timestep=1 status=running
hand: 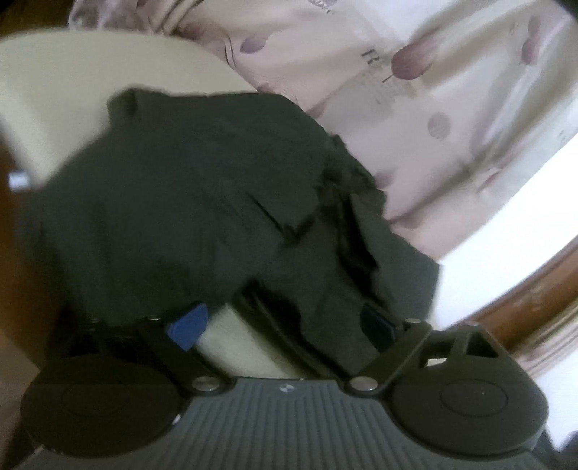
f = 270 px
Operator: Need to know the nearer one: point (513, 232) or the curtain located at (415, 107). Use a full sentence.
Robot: Of point (513, 232) and the curtain located at (415, 107), the camera is closer to the curtain located at (415, 107).
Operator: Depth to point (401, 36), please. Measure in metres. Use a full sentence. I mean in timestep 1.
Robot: Seen from the camera, point (401, 36) lies at a depth of 0.468 meters.
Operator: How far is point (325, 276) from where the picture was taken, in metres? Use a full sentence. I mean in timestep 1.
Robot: The range from the camera to point (325, 276) is 0.241 meters.
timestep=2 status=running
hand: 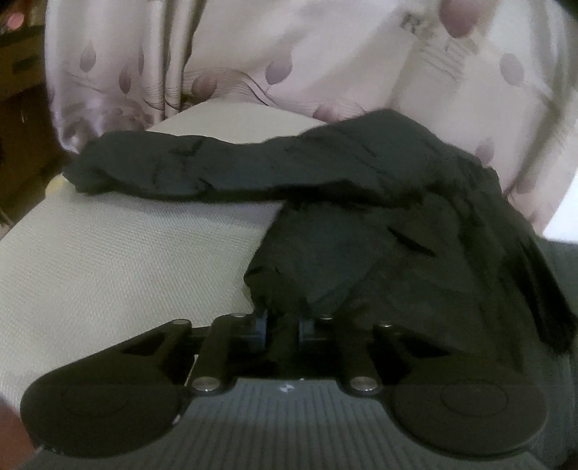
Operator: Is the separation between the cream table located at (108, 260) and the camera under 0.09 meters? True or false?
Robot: false
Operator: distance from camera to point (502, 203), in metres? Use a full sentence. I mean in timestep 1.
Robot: The range from the camera to point (502, 203) is 0.647 meters.
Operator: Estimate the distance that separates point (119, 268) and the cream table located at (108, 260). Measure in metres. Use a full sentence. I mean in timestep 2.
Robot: The distance of point (119, 268) from the cream table located at (108, 260) is about 0.011 meters.
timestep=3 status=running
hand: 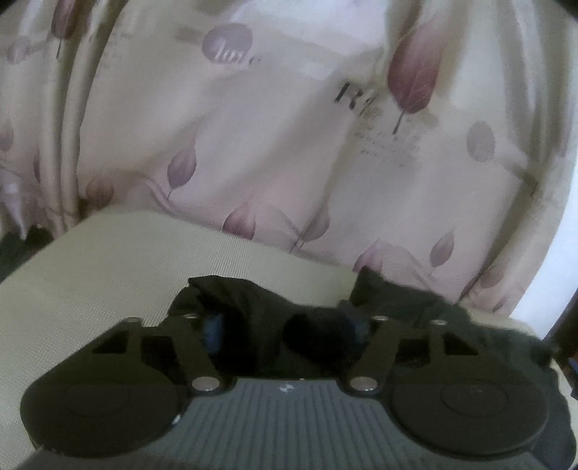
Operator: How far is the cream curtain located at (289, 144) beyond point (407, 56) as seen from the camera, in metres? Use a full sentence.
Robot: Taking point (407, 56) as the reference, the cream curtain located at (289, 144) is farther away by 0.121 meters.
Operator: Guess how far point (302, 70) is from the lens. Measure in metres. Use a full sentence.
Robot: In camera coordinates, point (302, 70) has a depth of 0.340 meters.
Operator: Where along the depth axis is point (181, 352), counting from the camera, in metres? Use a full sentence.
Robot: The camera is separated from point (181, 352) by 0.073 meters.
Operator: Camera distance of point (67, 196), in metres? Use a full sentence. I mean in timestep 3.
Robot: The distance from the camera to point (67, 196) is 0.363 meters.
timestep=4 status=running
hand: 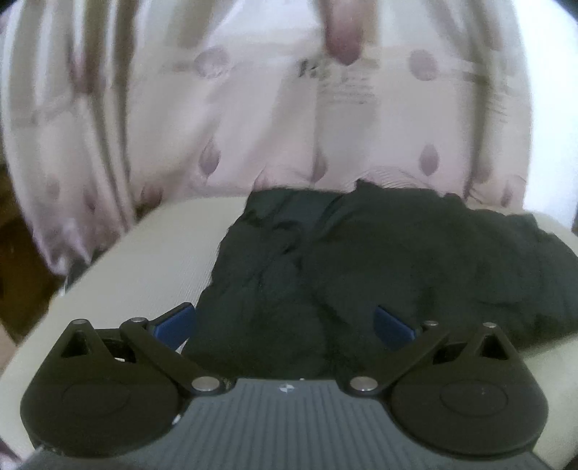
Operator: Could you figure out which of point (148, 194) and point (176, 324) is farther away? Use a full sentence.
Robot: In this photo, of point (148, 194) and point (176, 324), the more distant one is point (148, 194).
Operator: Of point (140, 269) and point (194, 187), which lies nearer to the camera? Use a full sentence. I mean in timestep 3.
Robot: In the comparison between point (140, 269) and point (194, 187), the closer to the camera is point (140, 269).
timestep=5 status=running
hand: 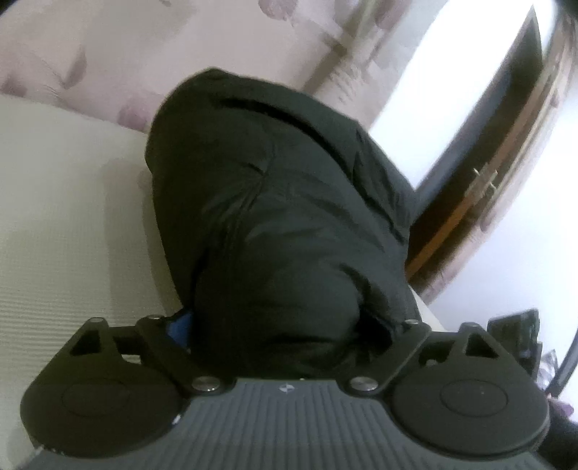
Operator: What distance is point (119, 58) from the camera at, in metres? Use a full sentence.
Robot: The camera sees point (119, 58) at a depth of 0.300 meters.
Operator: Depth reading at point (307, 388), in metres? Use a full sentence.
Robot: The depth of point (307, 388) is 0.058 meters.
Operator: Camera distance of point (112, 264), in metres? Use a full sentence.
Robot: The scene depth at point (112, 264) is 0.165 meters.
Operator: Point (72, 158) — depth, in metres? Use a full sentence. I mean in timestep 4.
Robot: In camera coordinates, point (72, 158) has a depth of 0.547 meters.
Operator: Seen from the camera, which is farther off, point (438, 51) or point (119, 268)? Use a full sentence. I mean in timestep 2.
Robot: Checking point (438, 51) against point (119, 268), the farther from the camera turns out to be point (438, 51).
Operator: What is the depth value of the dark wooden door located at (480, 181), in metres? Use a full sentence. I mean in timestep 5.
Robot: By my estimate, the dark wooden door located at (480, 181) is 0.818 meters from the camera.
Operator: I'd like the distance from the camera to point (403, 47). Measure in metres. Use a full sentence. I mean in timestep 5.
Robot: Point (403, 47) sits 0.413 meters from the camera.
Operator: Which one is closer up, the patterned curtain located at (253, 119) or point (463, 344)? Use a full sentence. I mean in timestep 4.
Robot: Looking at the patterned curtain located at (253, 119) and point (463, 344), the camera sits closer to point (463, 344).
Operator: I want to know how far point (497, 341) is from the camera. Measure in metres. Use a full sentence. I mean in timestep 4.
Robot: The camera is separated from point (497, 341) by 0.067 meters.
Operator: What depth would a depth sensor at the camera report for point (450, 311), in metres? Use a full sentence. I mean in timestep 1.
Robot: Looking through the camera, point (450, 311) is about 0.952 meters away.
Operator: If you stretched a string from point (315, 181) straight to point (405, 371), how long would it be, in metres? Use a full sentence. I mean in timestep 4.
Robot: The distance separating point (315, 181) and point (405, 371) is roughly 0.534 meters.
